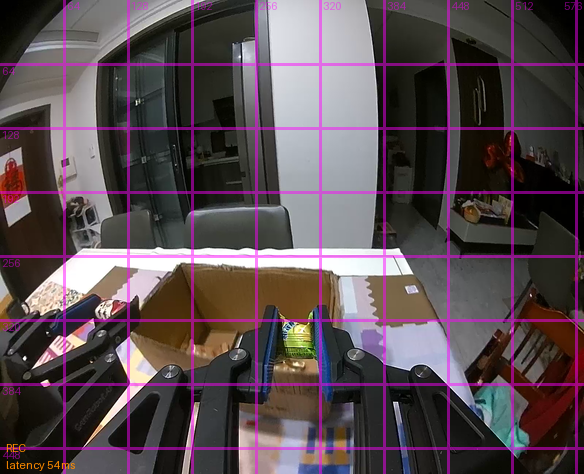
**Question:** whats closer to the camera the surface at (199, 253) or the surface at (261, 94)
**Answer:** The surface at (199, 253)

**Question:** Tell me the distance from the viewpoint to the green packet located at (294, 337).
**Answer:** Approx. 10.6 centimetres

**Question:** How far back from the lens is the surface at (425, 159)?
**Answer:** Approx. 256.3 centimetres

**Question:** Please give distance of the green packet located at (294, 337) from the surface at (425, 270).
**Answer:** Approx. 194.0 centimetres

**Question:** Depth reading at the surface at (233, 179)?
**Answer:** Approx. 324.0 centimetres

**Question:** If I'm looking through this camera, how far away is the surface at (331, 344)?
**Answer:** Approx. 8.1 centimetres

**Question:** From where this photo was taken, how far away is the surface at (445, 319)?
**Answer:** Approx. 120.6 centimetres

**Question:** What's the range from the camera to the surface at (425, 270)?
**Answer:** Approx. 169.4 centimetres

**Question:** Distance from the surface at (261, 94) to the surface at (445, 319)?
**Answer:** Approx. 180.8 centimetres

